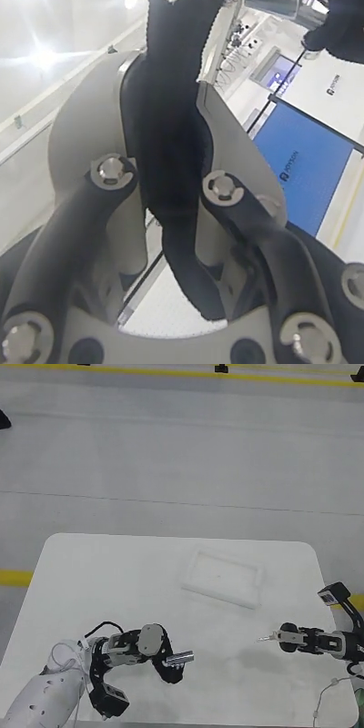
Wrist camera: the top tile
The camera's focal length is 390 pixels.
Q1. What is the depth value of the surface at (x=83, y=209)? A rough figure will do.
A1. Somewhere near 8 cm.

Q2. As seen in the photo, which lies farther from the camera: the blue sign located at (x=302, y=159) or the surface at (x=161, y=68)?
A2. The blue sign located at (x=302, y=159) is further.

Q3. The surface at (x=355, y=178) closer than 300 cm to the lens?
A3. No

